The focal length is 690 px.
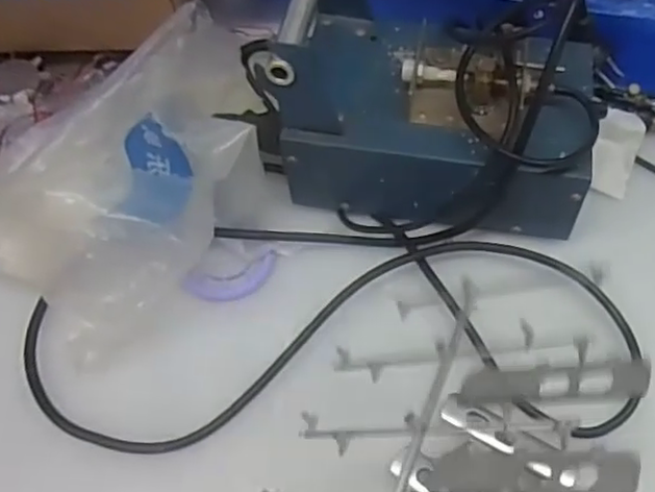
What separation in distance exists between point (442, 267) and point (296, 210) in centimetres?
10.1

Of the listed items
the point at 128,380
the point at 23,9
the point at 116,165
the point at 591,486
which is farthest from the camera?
the point at 23,9

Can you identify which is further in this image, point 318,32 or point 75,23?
point 75,23

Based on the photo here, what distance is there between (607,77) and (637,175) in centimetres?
7.2

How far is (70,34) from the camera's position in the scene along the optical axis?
51.7 centimetres

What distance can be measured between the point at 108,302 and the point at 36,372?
0.059 meters

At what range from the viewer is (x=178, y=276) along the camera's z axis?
0.394m

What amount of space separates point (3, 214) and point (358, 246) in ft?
0.660

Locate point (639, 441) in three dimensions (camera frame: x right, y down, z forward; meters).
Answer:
(0.166, 0.104, 0.347)

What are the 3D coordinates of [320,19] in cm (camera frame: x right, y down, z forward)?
(-0.3, -14.3, 44.4)

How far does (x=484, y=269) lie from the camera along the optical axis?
41.0cm

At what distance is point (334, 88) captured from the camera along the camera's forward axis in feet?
1.389

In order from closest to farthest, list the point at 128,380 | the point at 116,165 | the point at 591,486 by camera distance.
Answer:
1. the point at 591,486
2. the point at 128,380
3. the point at 116,165

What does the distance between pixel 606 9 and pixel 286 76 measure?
217 millimetres

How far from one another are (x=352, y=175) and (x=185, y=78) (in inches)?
4.46

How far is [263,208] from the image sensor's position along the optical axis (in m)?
0.427

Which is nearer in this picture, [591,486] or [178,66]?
[591,486]

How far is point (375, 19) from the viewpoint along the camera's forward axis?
0.442 meters

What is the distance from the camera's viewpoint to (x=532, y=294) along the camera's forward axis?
39.9cm

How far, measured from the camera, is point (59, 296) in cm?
41.1

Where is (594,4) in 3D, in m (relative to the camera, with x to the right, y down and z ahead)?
(0.171, -0.155, 0.423)

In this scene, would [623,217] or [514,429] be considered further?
[623,217]

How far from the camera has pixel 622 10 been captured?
1.377 ft
